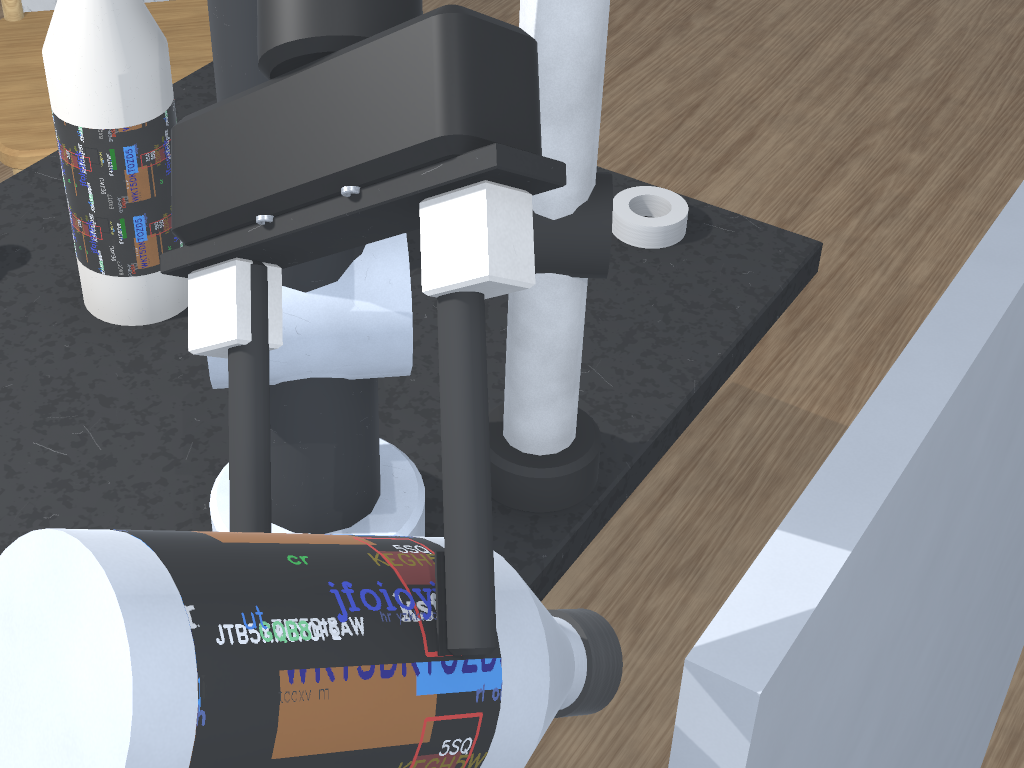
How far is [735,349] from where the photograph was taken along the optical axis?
3.478ft

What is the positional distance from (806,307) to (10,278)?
5.555 ft

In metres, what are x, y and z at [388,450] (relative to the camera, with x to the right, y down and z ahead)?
(-0.072, 0.039, 0.904)

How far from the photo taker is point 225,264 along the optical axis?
0.422 m

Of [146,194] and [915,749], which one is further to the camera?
[146,194]

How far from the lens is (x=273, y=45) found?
1.289 ft

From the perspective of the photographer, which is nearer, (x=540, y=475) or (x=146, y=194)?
(x=540, y=475)

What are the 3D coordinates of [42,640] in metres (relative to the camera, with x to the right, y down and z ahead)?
(-0.097, 0.053, 0.323)

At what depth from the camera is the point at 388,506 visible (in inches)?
34.12

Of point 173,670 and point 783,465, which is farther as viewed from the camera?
point 783,465

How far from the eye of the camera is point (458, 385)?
361 mm

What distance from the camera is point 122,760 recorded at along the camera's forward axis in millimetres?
299

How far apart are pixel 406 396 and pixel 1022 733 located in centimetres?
118.8

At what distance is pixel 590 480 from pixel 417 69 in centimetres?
57.6

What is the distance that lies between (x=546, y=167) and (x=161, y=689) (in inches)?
5.73

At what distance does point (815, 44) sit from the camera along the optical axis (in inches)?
130.68

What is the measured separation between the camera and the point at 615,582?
2.052m
